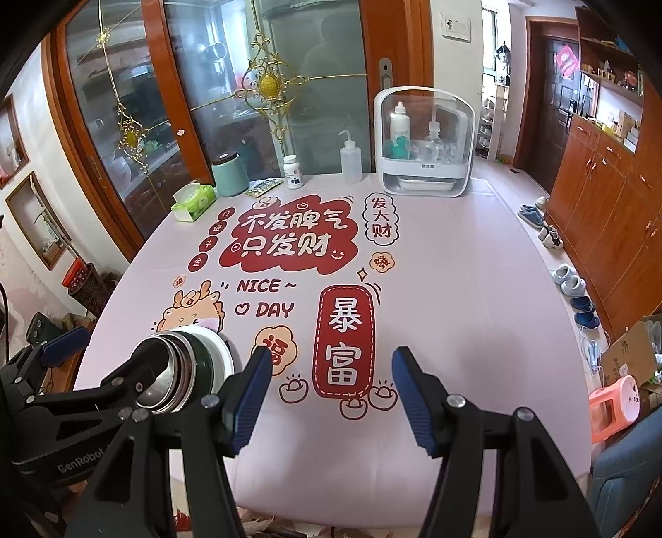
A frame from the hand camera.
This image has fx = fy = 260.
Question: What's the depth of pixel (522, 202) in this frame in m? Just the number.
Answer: 1.856

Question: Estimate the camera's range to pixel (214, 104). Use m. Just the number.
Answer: 0.622

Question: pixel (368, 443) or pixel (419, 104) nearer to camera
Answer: pixel (368, 443)

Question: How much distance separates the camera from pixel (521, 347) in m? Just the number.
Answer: 0.344

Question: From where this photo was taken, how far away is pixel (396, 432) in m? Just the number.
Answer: 0.300

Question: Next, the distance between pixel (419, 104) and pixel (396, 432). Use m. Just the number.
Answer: 0.699

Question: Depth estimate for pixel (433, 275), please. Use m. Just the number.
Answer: 0.469

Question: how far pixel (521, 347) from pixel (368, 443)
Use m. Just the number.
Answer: 0.310

